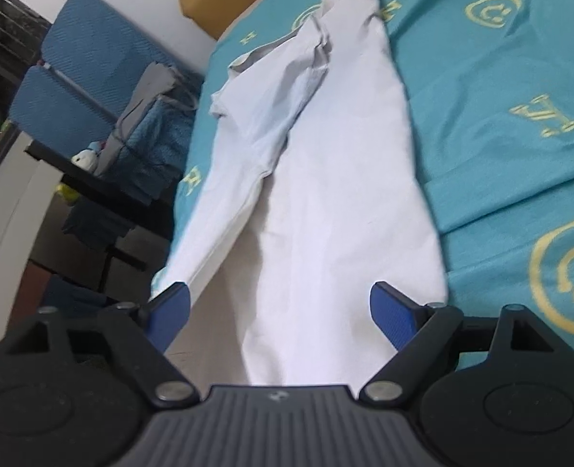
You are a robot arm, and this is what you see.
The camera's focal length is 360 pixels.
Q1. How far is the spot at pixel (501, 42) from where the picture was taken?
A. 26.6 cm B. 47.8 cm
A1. A

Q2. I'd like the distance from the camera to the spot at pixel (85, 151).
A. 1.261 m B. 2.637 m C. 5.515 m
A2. A

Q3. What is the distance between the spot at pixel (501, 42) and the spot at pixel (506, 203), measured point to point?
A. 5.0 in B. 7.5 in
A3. B

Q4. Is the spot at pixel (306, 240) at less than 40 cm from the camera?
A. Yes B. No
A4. A

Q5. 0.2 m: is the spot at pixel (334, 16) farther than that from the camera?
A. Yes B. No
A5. A

